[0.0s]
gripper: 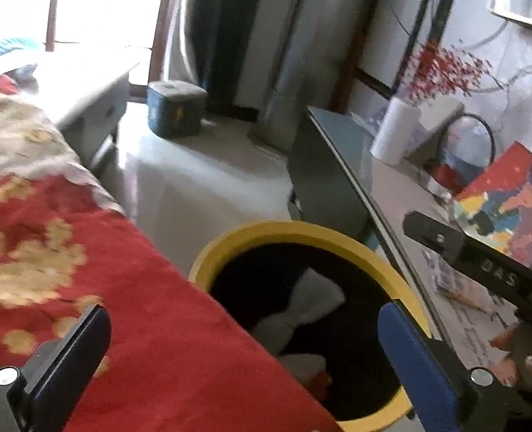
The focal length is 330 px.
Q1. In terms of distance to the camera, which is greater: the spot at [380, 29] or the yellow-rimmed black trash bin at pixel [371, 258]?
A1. Farther: the spot at [380, 29]

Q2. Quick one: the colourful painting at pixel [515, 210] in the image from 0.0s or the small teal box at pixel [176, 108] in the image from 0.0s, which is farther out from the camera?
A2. The small teal box is farther.

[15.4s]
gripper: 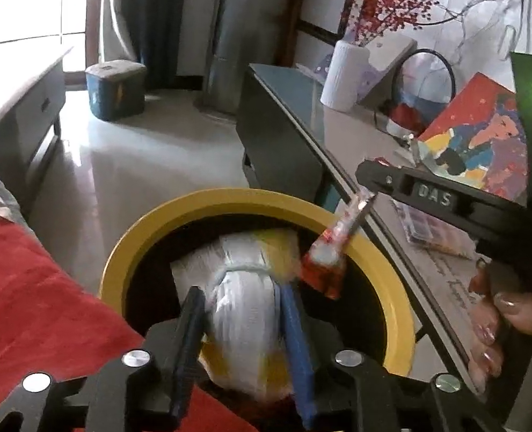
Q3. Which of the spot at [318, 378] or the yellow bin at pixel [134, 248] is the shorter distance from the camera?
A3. The spot at [318, 378], I think.

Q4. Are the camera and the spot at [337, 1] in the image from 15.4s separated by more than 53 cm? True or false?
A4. true

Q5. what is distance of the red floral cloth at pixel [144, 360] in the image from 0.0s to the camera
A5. I'd say 16.4 cm.

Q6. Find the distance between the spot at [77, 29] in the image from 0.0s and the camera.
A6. Looks like 175.0 cm.

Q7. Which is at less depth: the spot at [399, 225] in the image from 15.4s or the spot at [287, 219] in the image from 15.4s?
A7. Looks like the spot at [287, 219] in the image from 15.4s.

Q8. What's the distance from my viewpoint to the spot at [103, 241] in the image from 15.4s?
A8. Estimated at 92.0 cm.

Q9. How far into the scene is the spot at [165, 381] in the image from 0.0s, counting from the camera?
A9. The depth is 15.8 cm.

